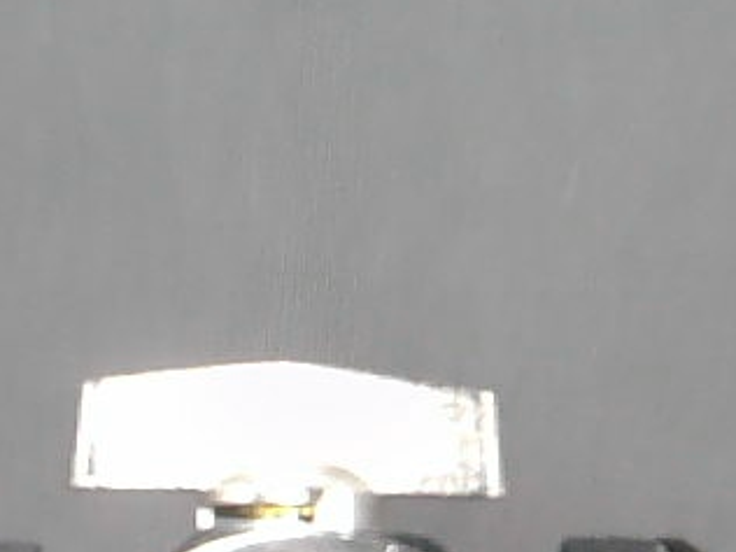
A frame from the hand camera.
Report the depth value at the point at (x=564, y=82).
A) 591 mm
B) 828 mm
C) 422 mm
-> A
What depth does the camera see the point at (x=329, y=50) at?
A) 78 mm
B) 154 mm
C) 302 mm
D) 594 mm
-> D
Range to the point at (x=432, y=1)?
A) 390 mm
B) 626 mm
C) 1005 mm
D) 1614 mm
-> B
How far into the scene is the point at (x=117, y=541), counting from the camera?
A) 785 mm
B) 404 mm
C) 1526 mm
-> B
